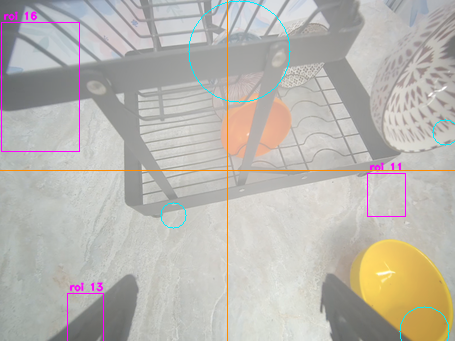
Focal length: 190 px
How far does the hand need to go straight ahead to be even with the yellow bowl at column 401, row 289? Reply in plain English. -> 0.108 m.
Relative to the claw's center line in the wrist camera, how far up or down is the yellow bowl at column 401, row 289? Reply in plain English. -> Shift 0.167 m down to line up.
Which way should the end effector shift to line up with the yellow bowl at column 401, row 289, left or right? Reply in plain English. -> Pretty sure it's right.
